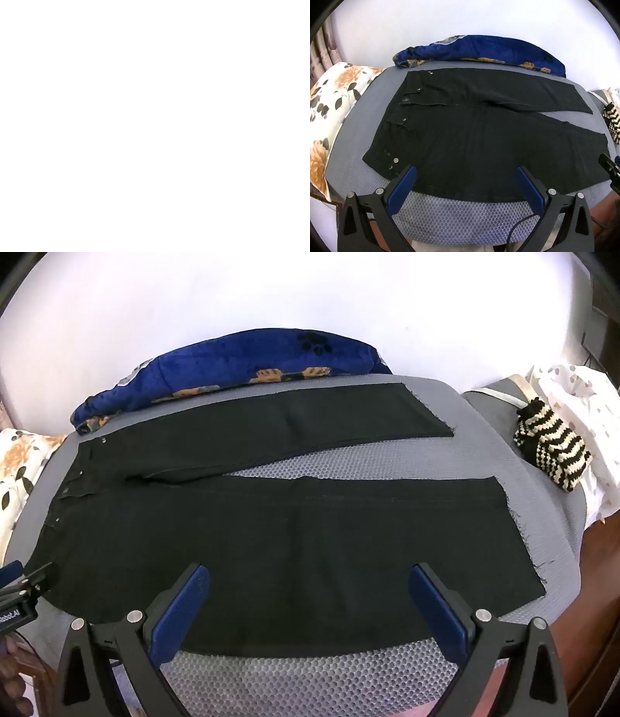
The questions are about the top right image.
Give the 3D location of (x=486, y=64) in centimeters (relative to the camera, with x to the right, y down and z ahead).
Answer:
(8.5, -26.2, 41.5)

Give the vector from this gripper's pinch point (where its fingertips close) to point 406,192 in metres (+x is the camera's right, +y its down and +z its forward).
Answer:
(-0.050, 0.018, -0.048)

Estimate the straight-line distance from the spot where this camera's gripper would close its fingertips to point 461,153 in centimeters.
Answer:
7.3

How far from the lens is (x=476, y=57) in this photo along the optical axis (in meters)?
0.40

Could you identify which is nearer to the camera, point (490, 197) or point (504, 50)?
point (490, 197)

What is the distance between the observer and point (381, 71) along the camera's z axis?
436 mm

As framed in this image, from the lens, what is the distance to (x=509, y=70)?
393 millimetres

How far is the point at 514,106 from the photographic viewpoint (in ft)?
0.87

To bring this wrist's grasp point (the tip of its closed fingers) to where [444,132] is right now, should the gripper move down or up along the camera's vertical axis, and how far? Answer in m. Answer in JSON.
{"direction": "up", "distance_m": 0.033}

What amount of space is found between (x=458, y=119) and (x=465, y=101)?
0.06m

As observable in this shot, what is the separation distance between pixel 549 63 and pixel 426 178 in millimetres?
615

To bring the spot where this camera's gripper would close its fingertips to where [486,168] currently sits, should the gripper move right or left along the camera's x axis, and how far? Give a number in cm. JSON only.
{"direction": "right", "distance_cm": 3.5}

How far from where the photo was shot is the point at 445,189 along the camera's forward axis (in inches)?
6.61

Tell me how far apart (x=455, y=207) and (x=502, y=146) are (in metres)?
0.13

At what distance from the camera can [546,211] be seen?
45 millimetres

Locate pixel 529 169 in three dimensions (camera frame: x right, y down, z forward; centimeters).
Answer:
(11.5, 6.8, 18.3)

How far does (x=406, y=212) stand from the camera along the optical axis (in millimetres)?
142

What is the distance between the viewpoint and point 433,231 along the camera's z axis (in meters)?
0.13

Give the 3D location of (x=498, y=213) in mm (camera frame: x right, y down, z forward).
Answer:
(50, 124, 145)

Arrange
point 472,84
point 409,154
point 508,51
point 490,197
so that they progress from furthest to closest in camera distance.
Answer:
point 508,51
point 472,84
point 409,154
point 490,197

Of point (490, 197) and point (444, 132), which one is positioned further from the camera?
point (444, 132)

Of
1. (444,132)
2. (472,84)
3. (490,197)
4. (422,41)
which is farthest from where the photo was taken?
(422,41)

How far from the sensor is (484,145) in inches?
8.35

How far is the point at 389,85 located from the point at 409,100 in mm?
172

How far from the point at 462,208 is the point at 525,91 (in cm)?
34.0

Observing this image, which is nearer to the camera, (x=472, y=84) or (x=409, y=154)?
(x=409, y=154)

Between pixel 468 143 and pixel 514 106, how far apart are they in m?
0.15
